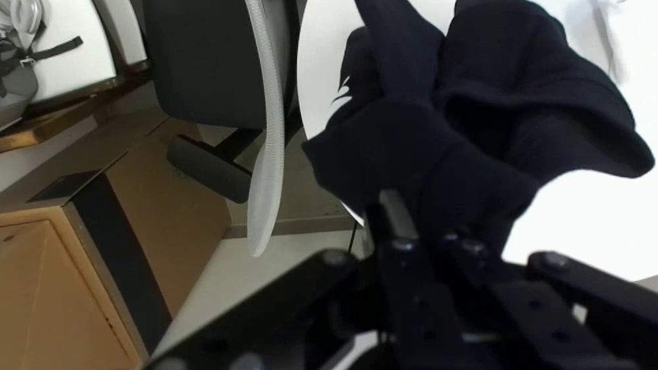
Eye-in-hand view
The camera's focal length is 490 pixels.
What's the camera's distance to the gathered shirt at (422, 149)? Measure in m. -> About 0.174 meters
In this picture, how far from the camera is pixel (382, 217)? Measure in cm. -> About 15.9 centimeters
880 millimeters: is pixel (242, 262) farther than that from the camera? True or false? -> True
